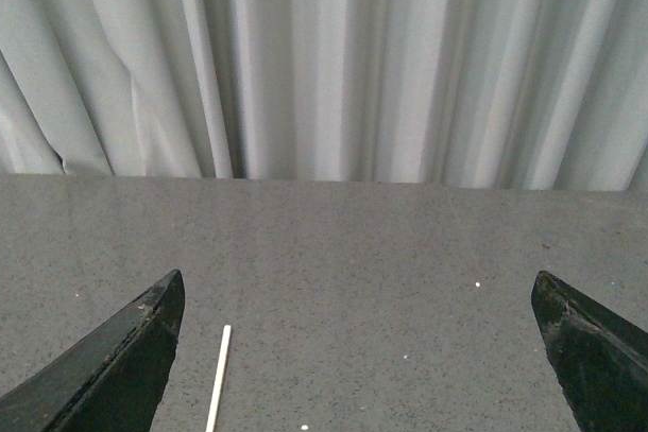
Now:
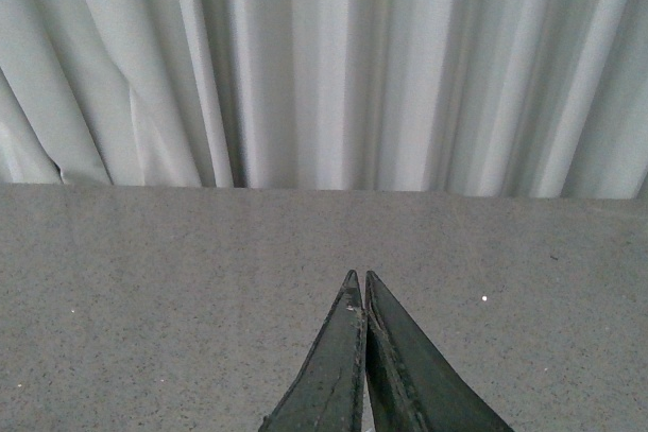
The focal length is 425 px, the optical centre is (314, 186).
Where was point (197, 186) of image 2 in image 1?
[197, 176]
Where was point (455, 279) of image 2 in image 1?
[449, 266]
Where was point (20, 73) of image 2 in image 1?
[24, 64]
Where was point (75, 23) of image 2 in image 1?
[79, 15]
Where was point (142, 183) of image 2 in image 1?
[143, 173]
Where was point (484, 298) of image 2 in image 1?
[478, 284]
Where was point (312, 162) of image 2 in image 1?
[311, 154]
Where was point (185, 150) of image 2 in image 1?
[185, 141]
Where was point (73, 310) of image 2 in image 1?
[77, 294]
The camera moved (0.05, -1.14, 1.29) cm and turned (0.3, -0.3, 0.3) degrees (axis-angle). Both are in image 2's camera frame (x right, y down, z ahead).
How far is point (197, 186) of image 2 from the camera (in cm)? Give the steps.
Same point in image 1: (197, 176)
Lens distortion: small
Corrected for the turn = (197, 176) rotated by (-0.3, 0.3, -0.3) degrees = (199, 179)
Shift in y = 179 − 186 = -7 px, too small to triangulate
Estimated depth ≈ 71.9 cm
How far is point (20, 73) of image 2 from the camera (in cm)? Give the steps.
Same point in image 1: (24, 64)
Lens distortion: small
Corrected for the turn = (24, 64) rotated by (-0.3, 0.3, -0.3) degrees = (27, 68)
Shift in x = 27 − 20 = 7 px, too small to triangulate
Estimated depth ≈ 58.2 cm
